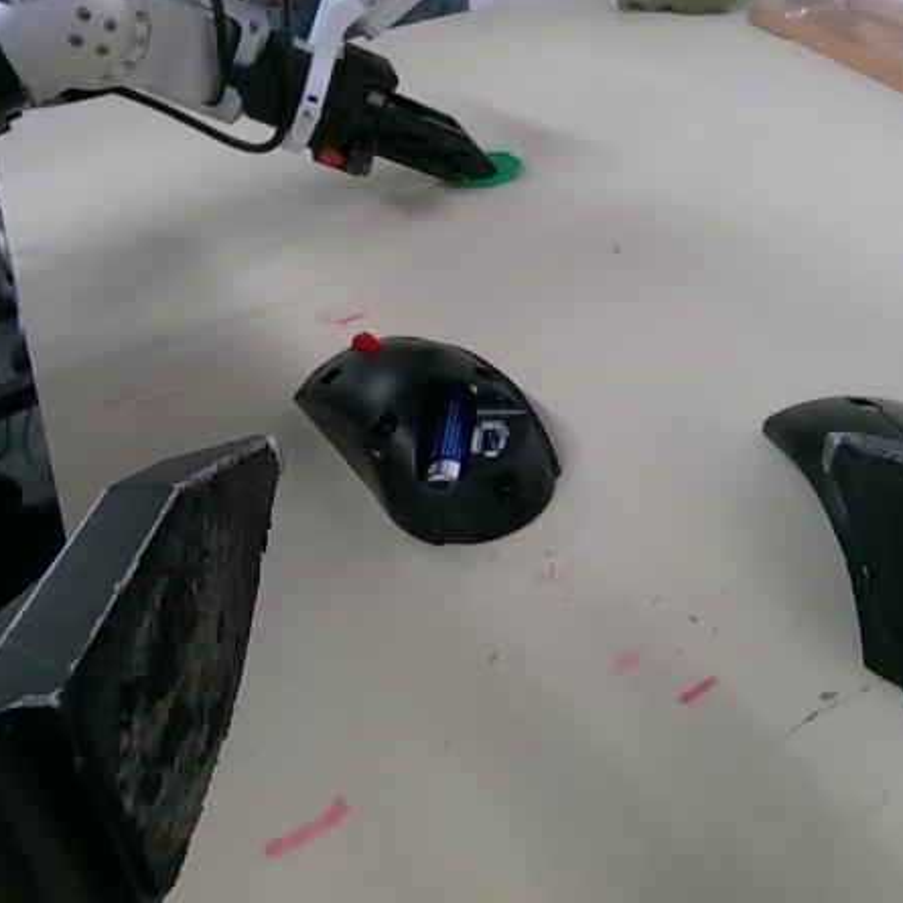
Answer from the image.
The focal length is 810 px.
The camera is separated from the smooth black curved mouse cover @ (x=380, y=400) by 10.5 inches.
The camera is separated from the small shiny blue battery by 10.1 inches.
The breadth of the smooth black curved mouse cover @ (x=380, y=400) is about 2.3 inches.
